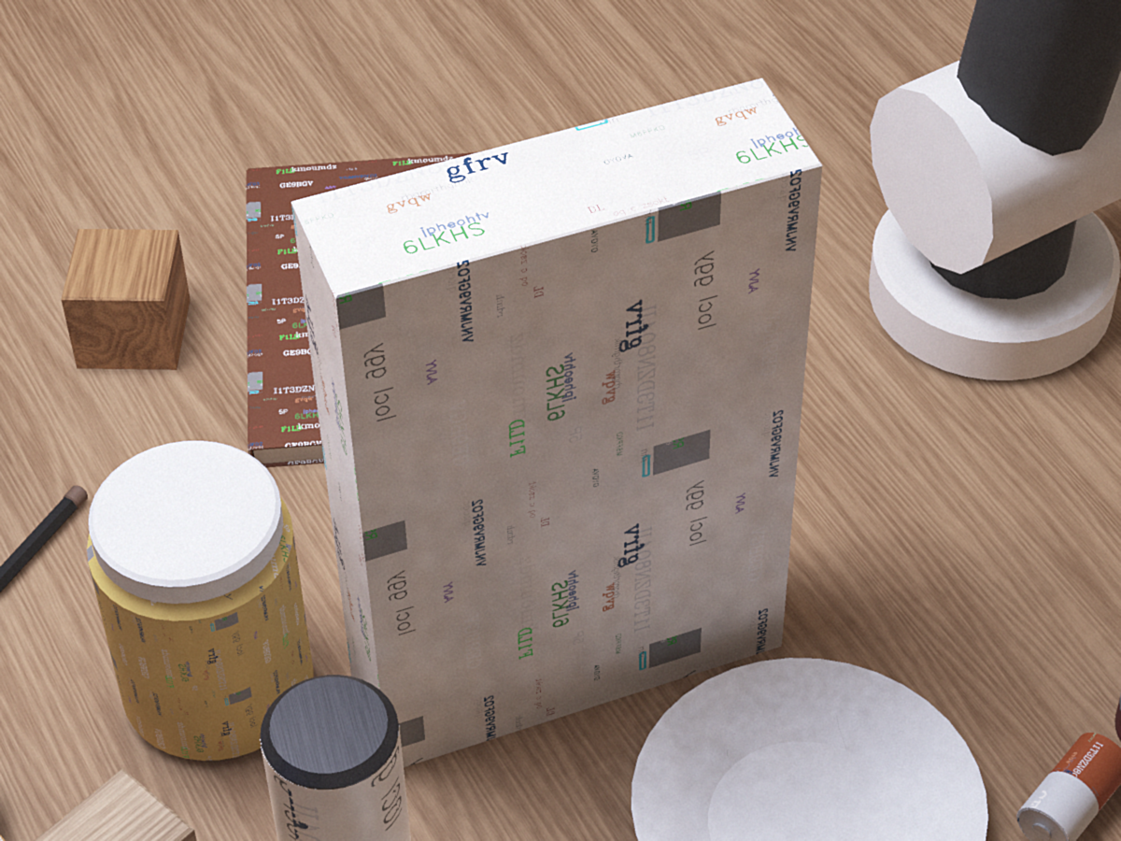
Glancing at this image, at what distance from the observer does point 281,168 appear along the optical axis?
1339 millimetres

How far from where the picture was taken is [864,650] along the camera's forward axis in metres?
1.131

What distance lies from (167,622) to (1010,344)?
1.478ft

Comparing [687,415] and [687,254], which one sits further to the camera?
[687,415]

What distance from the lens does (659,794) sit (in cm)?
106.1

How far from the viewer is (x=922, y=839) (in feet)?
3.455

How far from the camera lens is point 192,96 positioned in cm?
140.3

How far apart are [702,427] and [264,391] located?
1.003 feet

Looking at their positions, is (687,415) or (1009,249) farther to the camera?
(1009,249)

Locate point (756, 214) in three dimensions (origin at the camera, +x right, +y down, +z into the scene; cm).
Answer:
(7.3, -7.7, 92.3)

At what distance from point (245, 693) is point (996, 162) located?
0.421 meters

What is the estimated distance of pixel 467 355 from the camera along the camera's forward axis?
0.919 meters

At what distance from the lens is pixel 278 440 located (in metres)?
1.205

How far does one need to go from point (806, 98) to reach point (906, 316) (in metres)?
0.205

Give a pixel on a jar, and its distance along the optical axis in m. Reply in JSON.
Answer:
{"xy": [198, 596], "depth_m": 1.010}

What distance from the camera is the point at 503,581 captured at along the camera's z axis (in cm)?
102.3

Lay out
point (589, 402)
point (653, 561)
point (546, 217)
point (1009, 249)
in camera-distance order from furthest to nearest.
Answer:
point (1009, 249) → point (653, 561) → point (589, 402) → point (546, 217)

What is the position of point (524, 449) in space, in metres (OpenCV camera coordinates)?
(-0.014, 0.011, 0.969)

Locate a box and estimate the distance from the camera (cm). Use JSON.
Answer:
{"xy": [564, 409], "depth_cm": 96.1}
